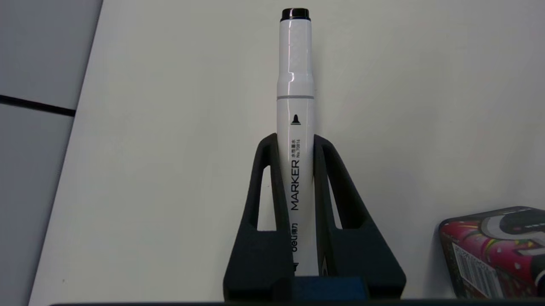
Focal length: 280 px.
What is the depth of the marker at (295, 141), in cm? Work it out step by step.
Actual size ≈ 1.6 cm
Edge pixels: (277, 142), (313, 141)
Apparent size = √((313 - 277)² + (142 - 141)²) = 36 px
Distance = focal length · actual size / apparent size = 280 · 1.6 / 36 = 12.4 cm
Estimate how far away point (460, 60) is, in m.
0.140
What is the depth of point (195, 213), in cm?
17.1
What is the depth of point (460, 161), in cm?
13.8
